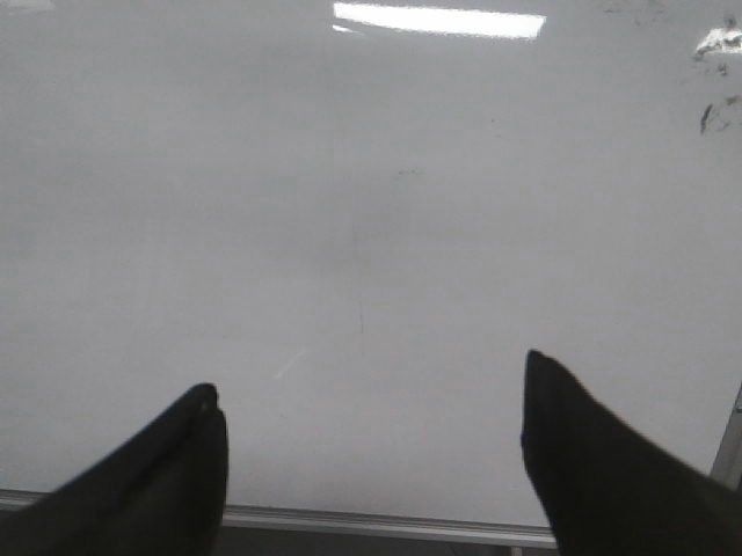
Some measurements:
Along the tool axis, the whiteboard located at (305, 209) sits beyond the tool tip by nine inches.
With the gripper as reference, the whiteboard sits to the left.
